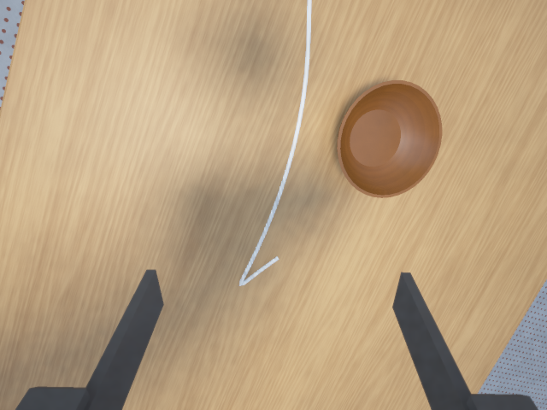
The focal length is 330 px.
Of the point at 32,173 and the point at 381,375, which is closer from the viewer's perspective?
the point at 32,173

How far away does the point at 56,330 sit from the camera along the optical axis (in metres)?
0.328

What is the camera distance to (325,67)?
315mm

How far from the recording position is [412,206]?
0.384 m

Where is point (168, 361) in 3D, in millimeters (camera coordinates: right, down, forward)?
(-116, 173, 368)

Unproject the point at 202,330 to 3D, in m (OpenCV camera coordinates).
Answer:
(-0.078, 0.138, 0.366)

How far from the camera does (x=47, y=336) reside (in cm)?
32.8

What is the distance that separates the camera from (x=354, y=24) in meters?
0.310

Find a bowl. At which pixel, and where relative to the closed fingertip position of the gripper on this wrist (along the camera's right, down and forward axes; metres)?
(389, 138), offset (0.119, -0.099, 0.227)

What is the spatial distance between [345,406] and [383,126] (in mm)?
371

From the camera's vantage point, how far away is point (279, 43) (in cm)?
29.9

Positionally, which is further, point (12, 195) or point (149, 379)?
point (149, 379)

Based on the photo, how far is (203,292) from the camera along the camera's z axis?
13.92 inches

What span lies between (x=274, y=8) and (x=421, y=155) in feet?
0.655

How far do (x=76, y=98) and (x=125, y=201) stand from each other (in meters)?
0.094

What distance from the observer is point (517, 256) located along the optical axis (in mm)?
446

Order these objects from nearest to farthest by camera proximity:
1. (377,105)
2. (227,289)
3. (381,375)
(377,105), (227,289), (381,375)

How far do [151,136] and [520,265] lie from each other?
49.1 centimetres
